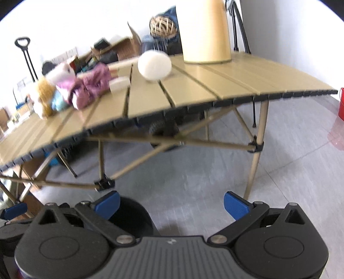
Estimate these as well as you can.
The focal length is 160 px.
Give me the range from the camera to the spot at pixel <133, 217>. 420 mm
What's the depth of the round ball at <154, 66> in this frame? 263 mm
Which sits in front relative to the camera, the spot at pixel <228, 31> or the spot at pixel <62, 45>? the spot at pixel <228, 31>
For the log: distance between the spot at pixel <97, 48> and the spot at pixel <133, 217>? 1002 mm
